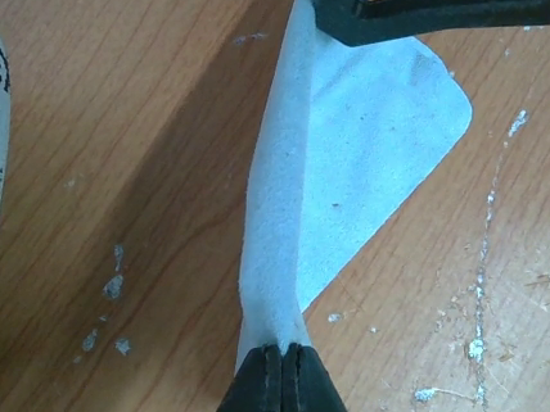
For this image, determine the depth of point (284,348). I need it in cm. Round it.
Approximately 9 cm.

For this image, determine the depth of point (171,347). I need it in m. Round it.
It's about 0.14 m away.

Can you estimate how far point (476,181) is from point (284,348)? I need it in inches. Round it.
About 4 in apart.

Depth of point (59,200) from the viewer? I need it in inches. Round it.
Depth: 6 in.

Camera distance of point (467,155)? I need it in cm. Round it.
Approximately 16 cm.

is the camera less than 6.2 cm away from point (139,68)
No.

